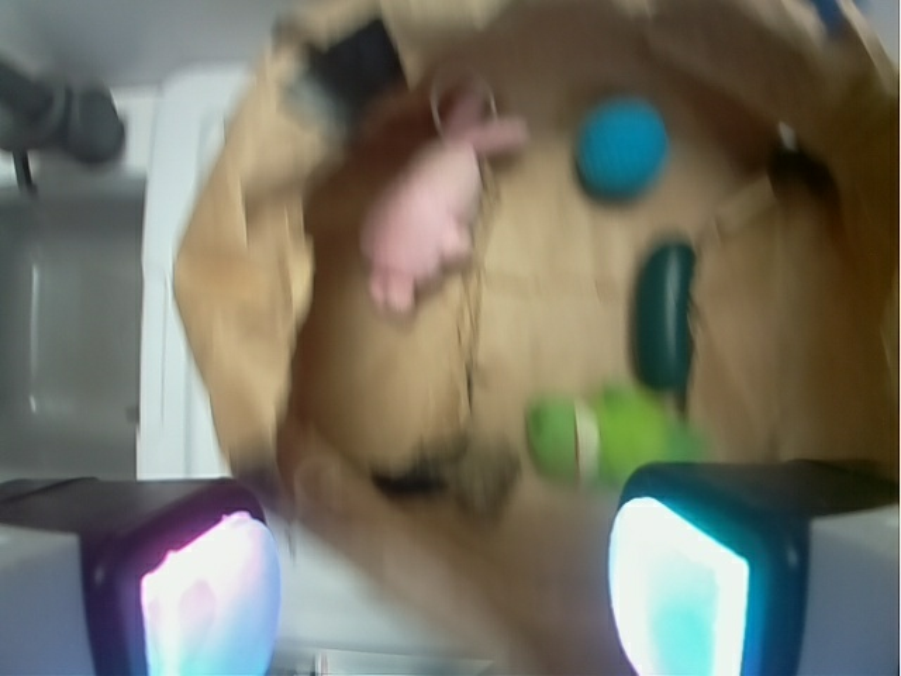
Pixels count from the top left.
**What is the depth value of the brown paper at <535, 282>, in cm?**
Its depth is about 22.8 centimeters.

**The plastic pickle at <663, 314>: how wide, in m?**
About 0.025 meters.

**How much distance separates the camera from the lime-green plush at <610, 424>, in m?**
0.199 meters.

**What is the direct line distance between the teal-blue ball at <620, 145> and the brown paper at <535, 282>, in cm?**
They're about 7.0 centimeters apart.

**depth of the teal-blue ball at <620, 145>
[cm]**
I'd estimate 19.4 centimeters.

